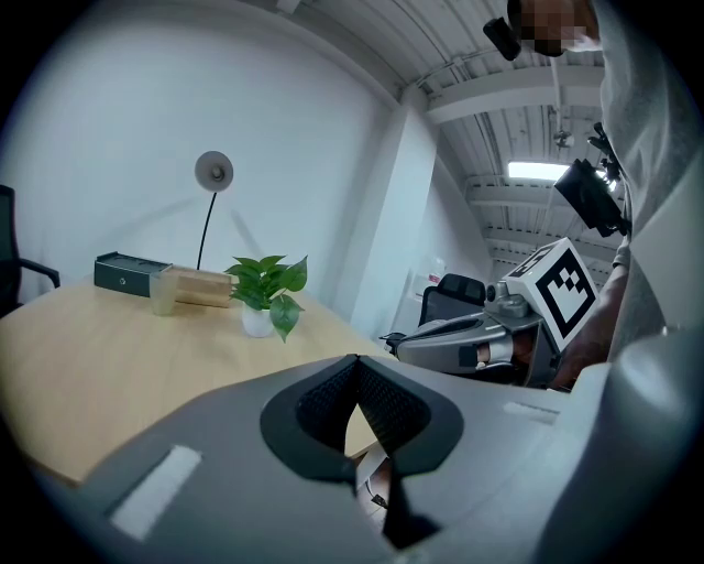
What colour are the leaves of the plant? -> The leaves are green.
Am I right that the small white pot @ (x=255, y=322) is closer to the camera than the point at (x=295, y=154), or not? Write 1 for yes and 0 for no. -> 1
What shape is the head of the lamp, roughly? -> Round, like a shallow dome
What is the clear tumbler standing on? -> It is standing on the light wooden table.
